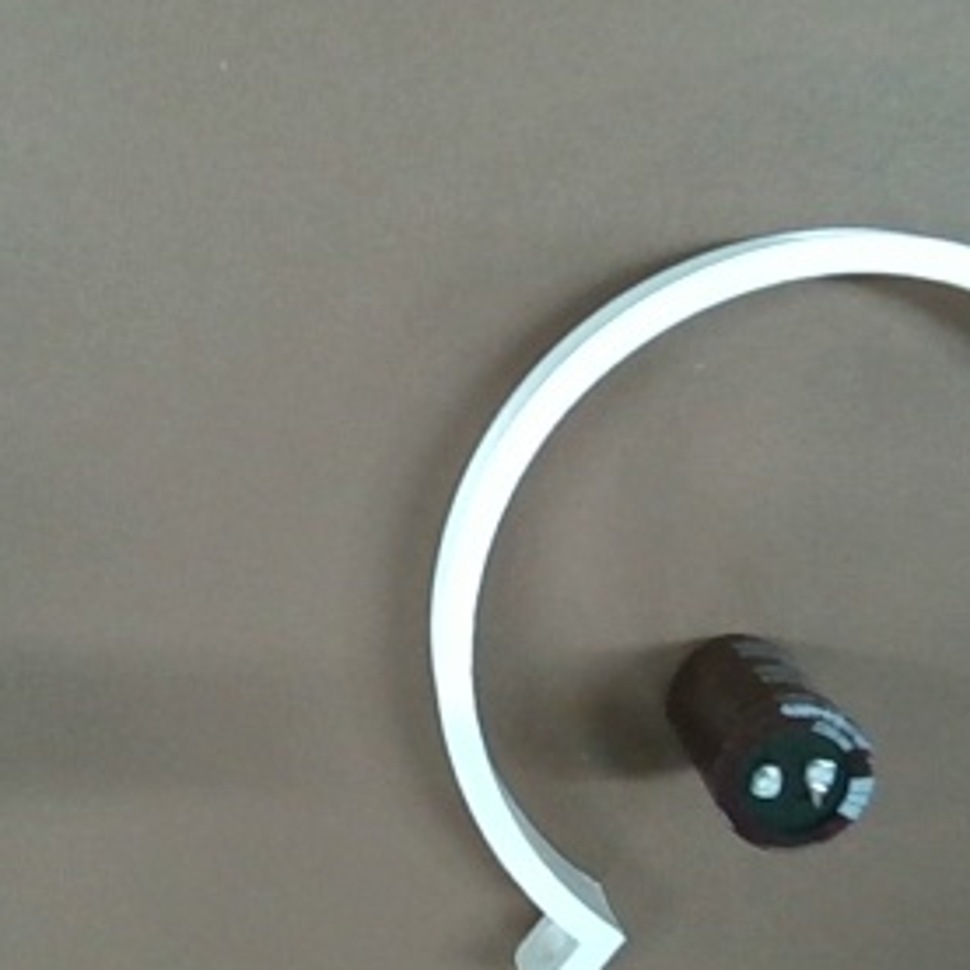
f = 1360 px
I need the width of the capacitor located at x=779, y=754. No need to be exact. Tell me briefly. I'd say 3 centimeters.
